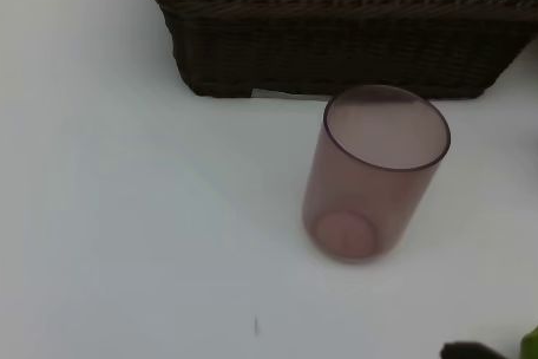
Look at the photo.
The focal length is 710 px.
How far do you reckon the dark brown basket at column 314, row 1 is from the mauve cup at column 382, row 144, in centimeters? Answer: Approximately 10.5 cm.
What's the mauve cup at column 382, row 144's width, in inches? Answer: roughly 2.5 in
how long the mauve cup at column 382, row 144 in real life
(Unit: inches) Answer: 4.1 in.
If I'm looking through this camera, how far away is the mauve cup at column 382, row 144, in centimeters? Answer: 42.4 cm.
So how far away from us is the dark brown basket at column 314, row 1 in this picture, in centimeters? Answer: Depth: 45.7 cm.
